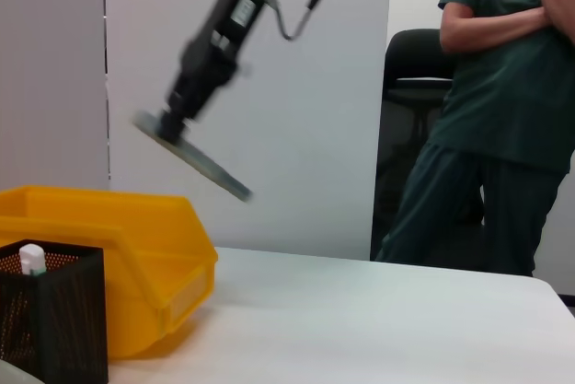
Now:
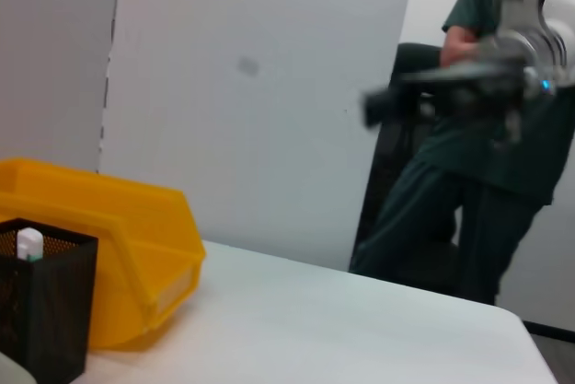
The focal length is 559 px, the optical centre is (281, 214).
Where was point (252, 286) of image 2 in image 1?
[271, 285]
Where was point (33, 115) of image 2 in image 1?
[37, 145]
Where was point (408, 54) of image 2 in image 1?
[404, 41]
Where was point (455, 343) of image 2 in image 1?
[482, 315]
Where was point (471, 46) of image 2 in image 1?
[470, 21]
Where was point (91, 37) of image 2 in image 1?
[85, 63]
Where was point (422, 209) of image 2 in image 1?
[442, 193]
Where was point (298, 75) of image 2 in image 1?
[291, 72]
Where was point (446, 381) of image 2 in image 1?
[474, 352]
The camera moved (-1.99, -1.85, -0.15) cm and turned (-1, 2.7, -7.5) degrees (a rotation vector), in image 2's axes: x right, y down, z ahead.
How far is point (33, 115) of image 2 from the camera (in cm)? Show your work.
Match in image 1: (37, 145)
Lens distortion: small
Corrected for the turn = (37, 145) rotated by (1, -2.7, 7.5) degrees = (16, 100)
Parallax in x = 16 - 33 = -17 px
Pixels from centre = 16 - 281 = -265 px
Depth = (focal length · move right - pixels from centre · move ahead) / parallax = (559 · (-1.99) - (-265) · (-0.15)) / (-17) = (-1112.41 - 39.75) / (-17) = -1152.16 / (-17) = 67.8 cm
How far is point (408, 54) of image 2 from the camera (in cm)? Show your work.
Match in image 1: (404, 41)
Lens distortion: small
Corrected for the turn = (404, 41) rotated by (1, -2.7, 7.5) degrees = (399, 48)
Parallax in x = 399 - 408 = -9 px, too small to triangulate
Estimated depth ≈ 219.8 cm
